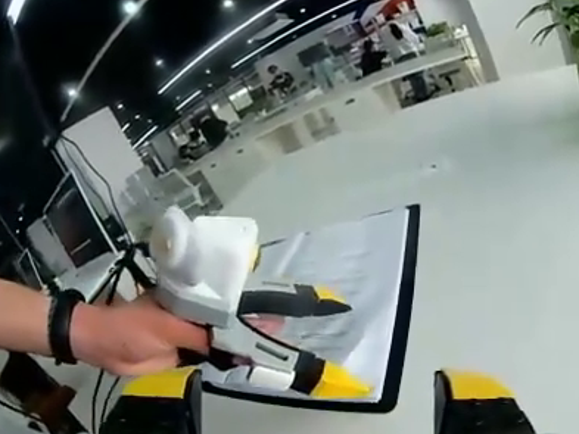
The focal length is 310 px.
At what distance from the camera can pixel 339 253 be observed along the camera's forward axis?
43.1cm

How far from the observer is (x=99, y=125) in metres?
4.202

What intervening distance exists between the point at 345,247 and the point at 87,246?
0.690 metres

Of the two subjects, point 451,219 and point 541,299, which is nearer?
point 541,299

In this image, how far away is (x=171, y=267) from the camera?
0.186m

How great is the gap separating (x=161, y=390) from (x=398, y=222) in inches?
15.80

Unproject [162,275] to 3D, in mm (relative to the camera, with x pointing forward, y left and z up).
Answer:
(199, 87, -39)

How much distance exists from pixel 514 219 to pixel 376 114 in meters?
2.242

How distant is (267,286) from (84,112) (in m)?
5.326

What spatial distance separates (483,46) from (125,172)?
189.90 inches

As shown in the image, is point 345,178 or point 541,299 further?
point 345,178

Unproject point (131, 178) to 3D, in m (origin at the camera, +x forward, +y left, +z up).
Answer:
(3.832, 2.142, 0.548)

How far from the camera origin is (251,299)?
0.271 m

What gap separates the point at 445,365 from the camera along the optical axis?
211 millimetres

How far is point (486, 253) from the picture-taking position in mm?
286

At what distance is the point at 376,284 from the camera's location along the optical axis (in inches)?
13.21

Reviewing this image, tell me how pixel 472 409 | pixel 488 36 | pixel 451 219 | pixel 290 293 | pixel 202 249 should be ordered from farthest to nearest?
1. pixel 488 36
2. pixel 451 219
3. pixel 290 293
4. pixel 202 249
5. pixel 472 409

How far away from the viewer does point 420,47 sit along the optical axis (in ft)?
12.835

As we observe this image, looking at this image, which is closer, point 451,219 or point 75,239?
point 451,219

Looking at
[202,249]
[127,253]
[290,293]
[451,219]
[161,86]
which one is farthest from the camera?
[161,86]

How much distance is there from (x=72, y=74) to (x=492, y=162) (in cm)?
444.7

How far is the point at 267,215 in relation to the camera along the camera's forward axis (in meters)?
0.762

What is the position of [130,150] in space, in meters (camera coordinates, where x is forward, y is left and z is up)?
(4.501, 2.576, 1.103)
